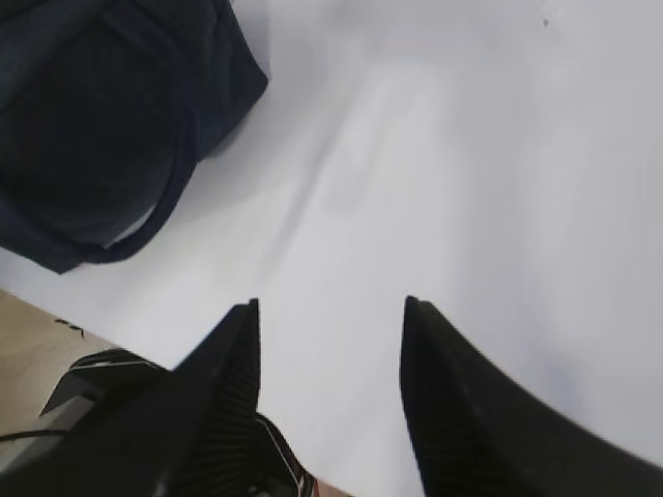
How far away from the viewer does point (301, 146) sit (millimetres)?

Point (301, 146) sits about 440 millimetres away.

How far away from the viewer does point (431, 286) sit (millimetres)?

Point (431, 286) sits about 420 millimetres away.

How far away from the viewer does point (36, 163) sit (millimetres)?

Point (36, 163) sits about 276 millimetres away.

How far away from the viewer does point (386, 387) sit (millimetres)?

Point (386, 387) sits about 408 millimetres away.

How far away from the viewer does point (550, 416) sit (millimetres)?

Point (550, 416) sits about 74 millimetres away.

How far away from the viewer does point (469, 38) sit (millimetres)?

Point (469, 38) sits about 452 millimetres away.

